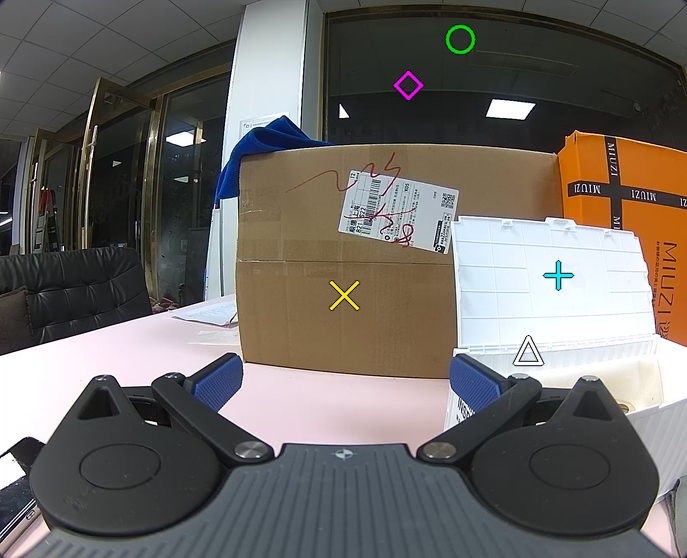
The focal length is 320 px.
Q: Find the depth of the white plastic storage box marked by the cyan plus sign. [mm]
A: 213
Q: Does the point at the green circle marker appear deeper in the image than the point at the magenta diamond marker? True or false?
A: false
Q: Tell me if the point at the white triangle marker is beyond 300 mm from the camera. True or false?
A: false
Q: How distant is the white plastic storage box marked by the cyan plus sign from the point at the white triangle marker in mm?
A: 69
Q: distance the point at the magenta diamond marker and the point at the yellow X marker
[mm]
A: 3432
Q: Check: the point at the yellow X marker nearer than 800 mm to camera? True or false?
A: true
